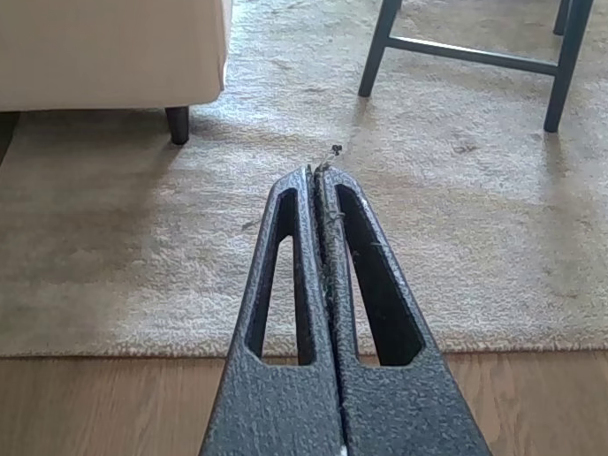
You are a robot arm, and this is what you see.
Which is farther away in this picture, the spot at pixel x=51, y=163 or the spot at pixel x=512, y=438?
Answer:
The spot at pixel x=51, y=163 lies farther out.
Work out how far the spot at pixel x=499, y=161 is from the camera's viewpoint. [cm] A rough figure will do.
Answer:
Roughly 109 cm from the viewpoint.
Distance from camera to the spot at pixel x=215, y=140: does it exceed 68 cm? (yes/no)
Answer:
Yes.
